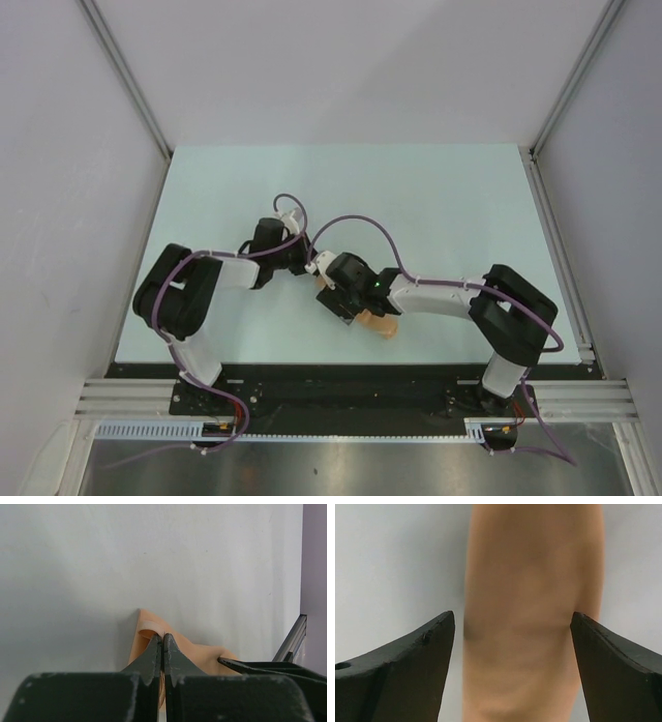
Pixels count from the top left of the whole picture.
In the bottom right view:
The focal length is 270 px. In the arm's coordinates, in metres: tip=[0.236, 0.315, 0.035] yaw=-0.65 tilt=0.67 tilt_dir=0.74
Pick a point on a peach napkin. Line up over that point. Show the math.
Peach napkin: pixel (532, 627)
Spot straight below the gripper: (512, 617)
Offset right in the image: about 0.011 m
Offset up in the image: about -0.006 m
Image right, in the arm's axes = (cos(yaw), sin(yaw)) = (cos(-0.65), sin(-0.65)) = (0.796, -0.605)
Image up, in the arm's axes = (-sin(yaw), cos(yaw)) = (0.605, 0.796)
Move = offset right * image right + offset up * image up = 0.011 * (0.796, -0.605) + (-0.006) * (0.605, 0.796) = (0.005, -0.011) m
New position = tip + move = (0.236, 0.315) + (0.005, -0.011) = (0.241, 0.304) m
Length of the move = sqrt(0.005^2 + (-0.011)^2) = 0.012 m
Lined up before the move (within 0.02 m)? 0.012 < 0.02, so yes
